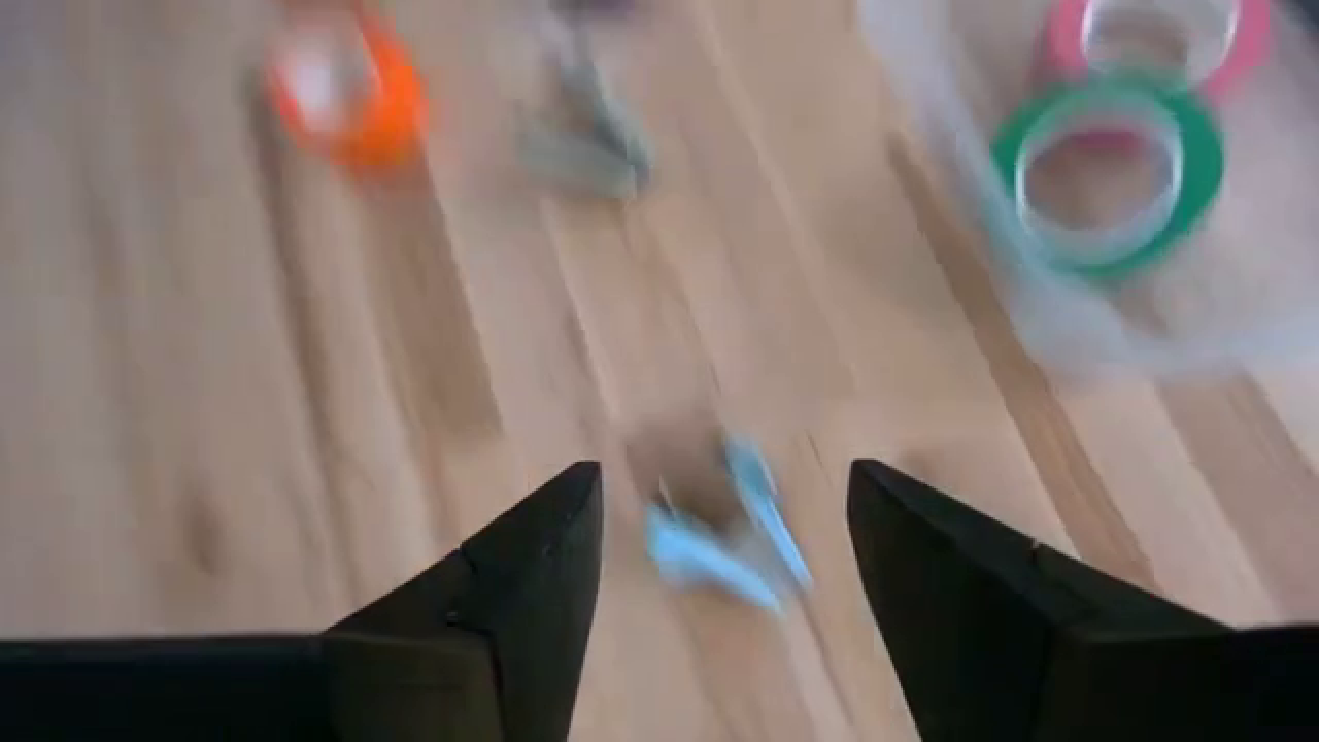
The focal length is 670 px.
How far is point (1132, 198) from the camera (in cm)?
22.9
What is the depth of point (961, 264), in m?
0.239
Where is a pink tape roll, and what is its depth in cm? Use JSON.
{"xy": [1243, 40], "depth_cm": 20.1}
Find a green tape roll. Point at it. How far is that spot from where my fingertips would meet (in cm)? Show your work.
Where the fingertips would meet: at (737, 485), depth ≈ 10.9 cm
Green tape roll: at (1134, 102), depth ≈ 18.8 cm
Ahead = object depth − fingertip depth = 18.8 − 10.9 = 7.9 cm
Right of the fingertips ≈ 12.1 cm
Down from the fingertips ≈ -9.6 cm
Total distance = √(ahead² + right² + down²) = √(7.9² + 12.1² + (-9.6)²) = 17.3 cm
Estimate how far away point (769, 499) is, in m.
0.219
